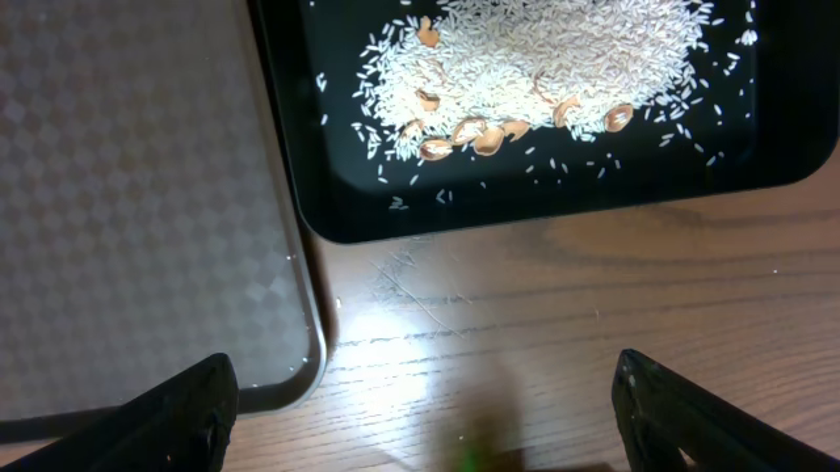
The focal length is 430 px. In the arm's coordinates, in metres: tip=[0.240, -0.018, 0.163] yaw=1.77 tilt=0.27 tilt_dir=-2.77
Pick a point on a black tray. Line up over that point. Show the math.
Black tray: pixel (777, 143)
Spot straight below the gripper: (430, 243)
Error right in the picture ≈ 0.198 m
Error up in the picture ≈ 0.064 m
Picture right, in the arm's axes = (cos(yaw), sin(yaw)) = (cos(1.77), sin(1.77)) = (-0.198, 0.980)
Picture up, in the arm's axes = (-sin(yaw), cos(yaw)) = (-0.980, -0.198)
Move = error right * picture right + error up * picture up = 0.198 * (-0.198, 0.980) + 0.064 * (-0.980, -0.198) = (-0.102, 0.181) m
Goal = tip + move = (0.240, -0.018) + (-0.102, 0.181) = (0.138, 0.163) m
Distance to move = sqrt((-0.102)^2 + 0.181^2) = 0.208 m
Lined up before moving (within 0.02 m)? 0.208 >= 0.02, so no
